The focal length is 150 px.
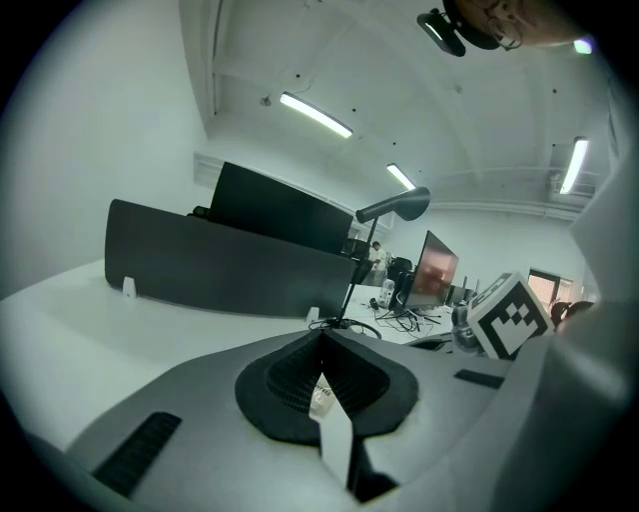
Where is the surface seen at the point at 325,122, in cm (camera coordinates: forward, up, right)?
(183.9, 198.7, 8.0)

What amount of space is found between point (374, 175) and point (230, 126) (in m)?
3.683

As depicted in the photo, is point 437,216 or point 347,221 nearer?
point 347,221

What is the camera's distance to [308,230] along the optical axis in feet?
2.098

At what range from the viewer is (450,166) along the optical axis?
238.6 centimetres

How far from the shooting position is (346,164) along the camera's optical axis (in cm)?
350.6

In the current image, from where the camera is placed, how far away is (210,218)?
1.473 ft

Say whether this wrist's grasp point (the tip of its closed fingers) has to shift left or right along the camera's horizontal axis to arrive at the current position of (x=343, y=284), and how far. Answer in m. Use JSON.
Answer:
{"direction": "right", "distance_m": 0.080}

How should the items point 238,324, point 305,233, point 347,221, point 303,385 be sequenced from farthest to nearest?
1. point 347,221
2. point 305,233
3. point 238,324
4. point 303,385

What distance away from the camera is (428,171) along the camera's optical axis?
2.843 metres

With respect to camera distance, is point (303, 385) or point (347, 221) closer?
point (303, 385)

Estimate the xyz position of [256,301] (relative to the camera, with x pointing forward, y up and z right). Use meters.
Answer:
(0.420, -0.142, -0.194)

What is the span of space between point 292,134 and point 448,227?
4.364m

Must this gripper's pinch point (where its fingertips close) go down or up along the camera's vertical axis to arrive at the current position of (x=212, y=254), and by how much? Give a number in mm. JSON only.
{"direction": "up", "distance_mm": 53}

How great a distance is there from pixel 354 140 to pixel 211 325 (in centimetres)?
367.3

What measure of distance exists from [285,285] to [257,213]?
285 mm

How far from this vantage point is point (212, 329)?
0.304 meters

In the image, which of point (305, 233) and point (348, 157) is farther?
point (348, 157)

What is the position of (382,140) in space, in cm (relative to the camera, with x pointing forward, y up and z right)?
(249.0, 230.4, 125.9)

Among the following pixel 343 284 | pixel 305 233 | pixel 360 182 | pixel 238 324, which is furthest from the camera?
pixel 360 182

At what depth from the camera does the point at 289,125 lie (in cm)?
258.5

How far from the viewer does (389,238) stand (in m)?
4.306

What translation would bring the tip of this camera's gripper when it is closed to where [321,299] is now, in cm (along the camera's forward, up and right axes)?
(41.5, -10.9, -0.3)

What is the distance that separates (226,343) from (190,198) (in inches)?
134.61

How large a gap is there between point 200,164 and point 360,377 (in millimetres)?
3735

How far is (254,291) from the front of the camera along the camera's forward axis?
0.413 m

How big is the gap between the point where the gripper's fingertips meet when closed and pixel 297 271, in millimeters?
361
